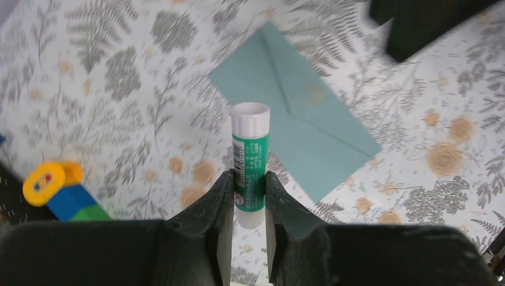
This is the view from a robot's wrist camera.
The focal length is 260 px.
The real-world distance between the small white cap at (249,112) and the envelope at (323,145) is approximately 228 mm.
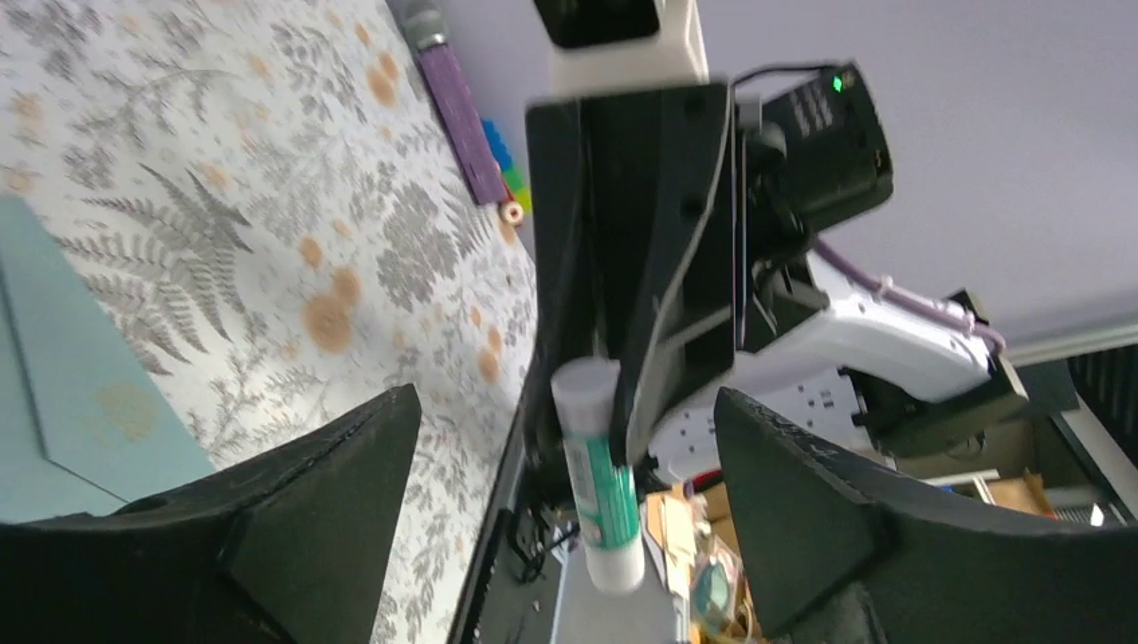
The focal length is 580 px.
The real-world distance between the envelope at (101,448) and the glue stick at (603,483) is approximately 255 mm.
